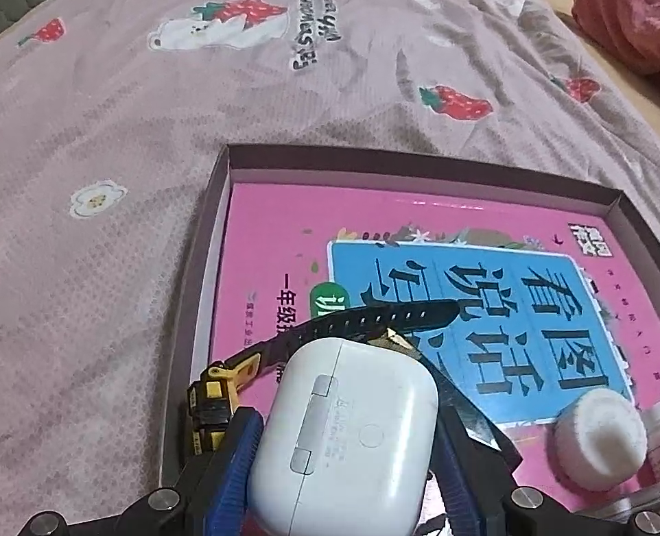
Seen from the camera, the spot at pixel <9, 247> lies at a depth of 197 millimeters.
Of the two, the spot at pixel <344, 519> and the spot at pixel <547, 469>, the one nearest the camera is the spot at pixel <344, 519>.
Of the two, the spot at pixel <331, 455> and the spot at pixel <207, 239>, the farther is the spot at pixel <207, 239>.
